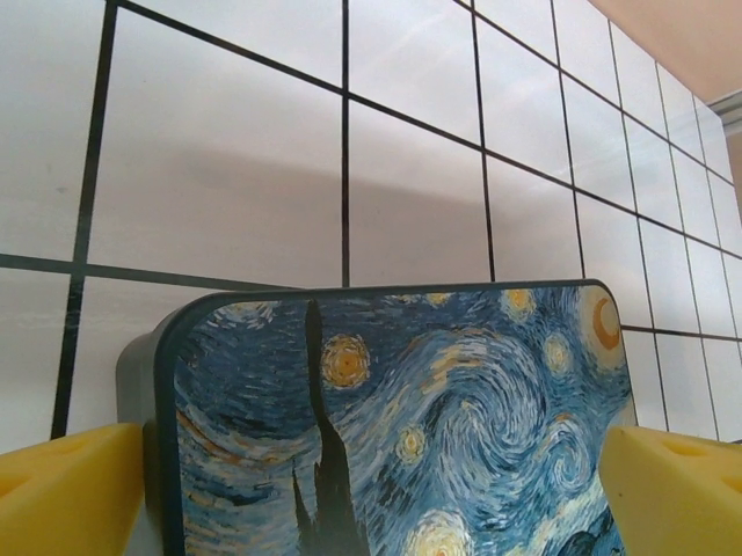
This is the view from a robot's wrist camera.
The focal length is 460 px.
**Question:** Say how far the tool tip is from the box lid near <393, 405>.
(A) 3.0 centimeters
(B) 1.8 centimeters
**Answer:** B

